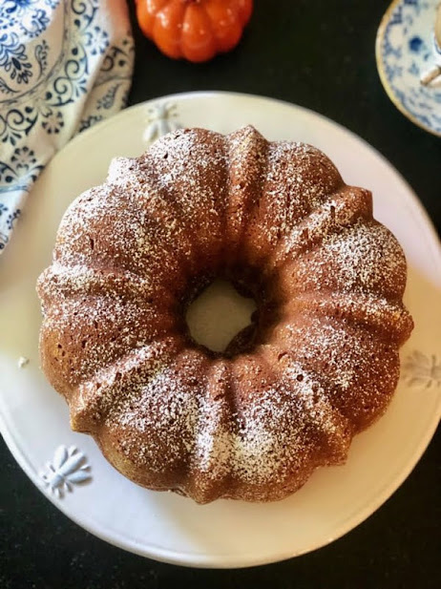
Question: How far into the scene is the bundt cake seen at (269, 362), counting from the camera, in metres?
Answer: About 0.699 m

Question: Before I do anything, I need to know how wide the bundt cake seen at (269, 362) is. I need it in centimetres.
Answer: About 25.0 cm

